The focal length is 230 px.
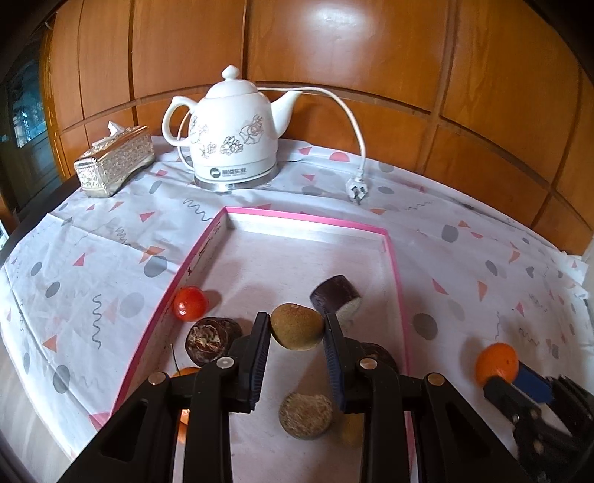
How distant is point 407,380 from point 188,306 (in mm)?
158

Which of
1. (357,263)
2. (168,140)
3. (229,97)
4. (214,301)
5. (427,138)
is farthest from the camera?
(427,138)

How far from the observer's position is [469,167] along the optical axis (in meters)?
0.34

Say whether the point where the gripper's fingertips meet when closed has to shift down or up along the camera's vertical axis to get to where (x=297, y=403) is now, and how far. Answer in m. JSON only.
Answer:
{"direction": "down", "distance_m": 0.051}

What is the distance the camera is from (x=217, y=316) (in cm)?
18.1

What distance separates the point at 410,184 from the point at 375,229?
234mm

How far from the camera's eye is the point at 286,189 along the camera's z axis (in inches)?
13.07

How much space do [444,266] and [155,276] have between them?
1.124 ft

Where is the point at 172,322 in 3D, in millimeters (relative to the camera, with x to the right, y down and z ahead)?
(-101, 52, 164)

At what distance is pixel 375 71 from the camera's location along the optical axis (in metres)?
0.29

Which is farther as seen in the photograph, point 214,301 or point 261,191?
point 261,191

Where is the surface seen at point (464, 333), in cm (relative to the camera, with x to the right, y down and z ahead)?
(17.9, 7.9, 18.2)

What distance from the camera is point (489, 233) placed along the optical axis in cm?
32.2

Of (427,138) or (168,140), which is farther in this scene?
(427,138)

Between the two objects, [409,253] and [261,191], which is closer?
[409,253]

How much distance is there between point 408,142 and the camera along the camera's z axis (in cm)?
36.4

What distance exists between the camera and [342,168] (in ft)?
1.30

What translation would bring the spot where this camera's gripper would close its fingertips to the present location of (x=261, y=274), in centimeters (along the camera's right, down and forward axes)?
(-3.2, -2.0, 8.6)

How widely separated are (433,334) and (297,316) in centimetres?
15.5

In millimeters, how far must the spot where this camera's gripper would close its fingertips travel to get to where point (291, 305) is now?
17

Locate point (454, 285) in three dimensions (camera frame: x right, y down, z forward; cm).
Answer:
(19.5, 3.2, 22.8)

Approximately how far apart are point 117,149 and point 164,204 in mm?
203

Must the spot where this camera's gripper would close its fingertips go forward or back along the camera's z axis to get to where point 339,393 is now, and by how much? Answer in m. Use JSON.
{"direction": "back", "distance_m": 0.061}

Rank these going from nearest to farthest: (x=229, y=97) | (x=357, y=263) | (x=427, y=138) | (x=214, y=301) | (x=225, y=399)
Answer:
1. (x=225, y=399)
2. (x=214, y=301)
3. (x=357, y=263)
4. (x=229, y=97)
5. (x=427, y=138)

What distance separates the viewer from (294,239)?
0.840 ft

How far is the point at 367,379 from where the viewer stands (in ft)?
0.23

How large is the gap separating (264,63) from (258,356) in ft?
1.61
